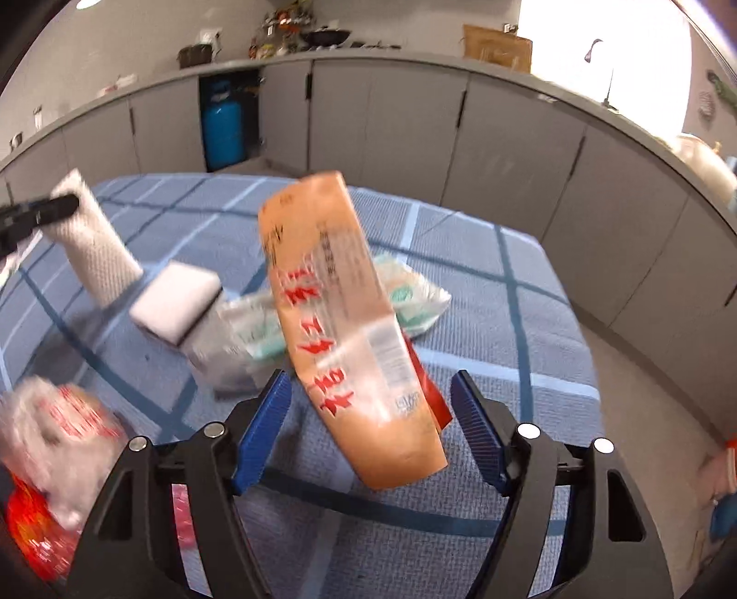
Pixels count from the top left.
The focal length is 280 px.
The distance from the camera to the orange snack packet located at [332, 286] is 4.9 in.
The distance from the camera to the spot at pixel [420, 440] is 4.1 in.
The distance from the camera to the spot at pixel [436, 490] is 4.8 in.
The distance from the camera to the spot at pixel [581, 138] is 23.1 in.
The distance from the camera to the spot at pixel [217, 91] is 47.4 in.
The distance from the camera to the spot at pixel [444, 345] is 7.4 in.
